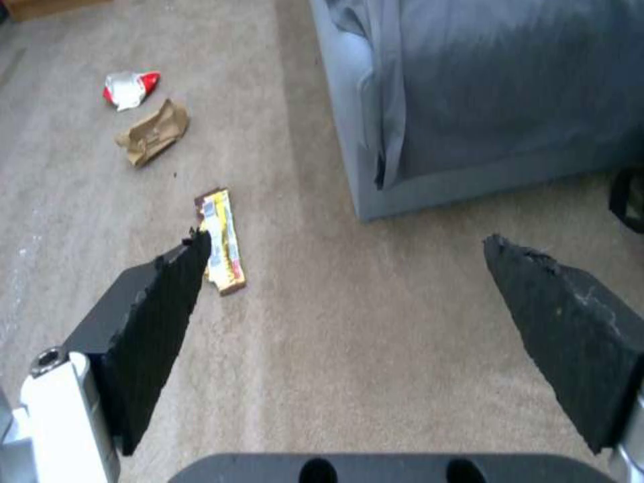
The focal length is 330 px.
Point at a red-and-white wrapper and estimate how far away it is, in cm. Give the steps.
Position in the image: (126, 89)
Edges: (103, 92), (152, 90)
Span in the image = sqrt((152 - 103)^2 + (92 - 90)^2) = 49 px
Physical span ≈ 14.0 cm
Distance = focal length * physical span / span in the image = 330 * 14.0 / 49 = 94.3 cm
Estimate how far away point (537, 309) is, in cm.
9.8
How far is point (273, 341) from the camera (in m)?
0.58
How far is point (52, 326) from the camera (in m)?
0.64
